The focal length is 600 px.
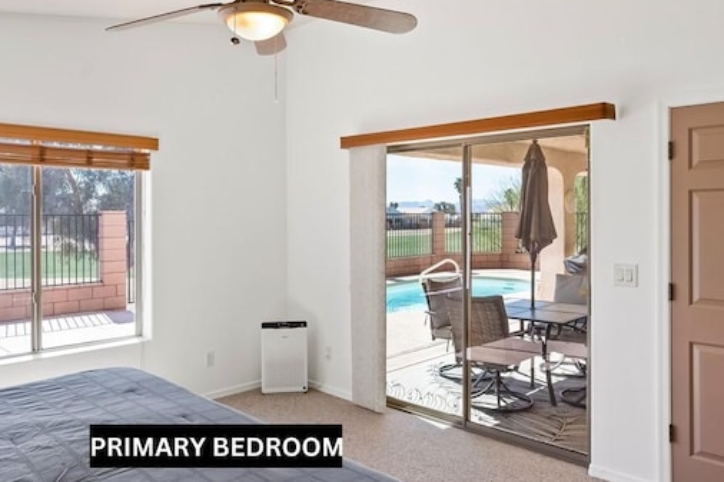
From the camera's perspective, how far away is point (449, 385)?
4308mm

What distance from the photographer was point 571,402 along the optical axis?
12.2 ft

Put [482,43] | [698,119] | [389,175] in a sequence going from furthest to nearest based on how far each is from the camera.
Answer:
[389,175]
[482,43]
[698,119]

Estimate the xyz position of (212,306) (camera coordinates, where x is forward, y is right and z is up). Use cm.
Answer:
(480, -121, -53)

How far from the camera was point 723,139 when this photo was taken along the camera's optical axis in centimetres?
295

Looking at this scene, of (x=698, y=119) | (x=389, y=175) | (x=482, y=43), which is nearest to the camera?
(x=698, y=119)

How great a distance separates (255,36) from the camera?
2148 millimetres

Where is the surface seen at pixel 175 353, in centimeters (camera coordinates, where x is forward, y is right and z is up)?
(459, -144, -87)

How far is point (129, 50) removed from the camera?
4.24 meters

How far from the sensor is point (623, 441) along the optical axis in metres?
3.36

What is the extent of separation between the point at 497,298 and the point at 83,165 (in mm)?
2998

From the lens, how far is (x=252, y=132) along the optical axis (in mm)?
4989

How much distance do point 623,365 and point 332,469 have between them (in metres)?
2.12

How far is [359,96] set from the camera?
4.63 meters

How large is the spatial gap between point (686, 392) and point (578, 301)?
0.73 meters

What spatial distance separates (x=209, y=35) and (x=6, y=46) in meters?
1.51

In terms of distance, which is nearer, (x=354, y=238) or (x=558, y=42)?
(x=558, y=42)

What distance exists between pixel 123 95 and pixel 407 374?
116 inches

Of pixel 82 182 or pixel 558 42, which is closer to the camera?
pixel 558 42

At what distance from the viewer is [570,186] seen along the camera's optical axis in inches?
142

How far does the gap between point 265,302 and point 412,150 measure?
1841 millimetres

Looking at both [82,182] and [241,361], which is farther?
[241,361]

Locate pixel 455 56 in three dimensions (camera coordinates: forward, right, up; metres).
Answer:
(4.00, 0.63, 1.24)
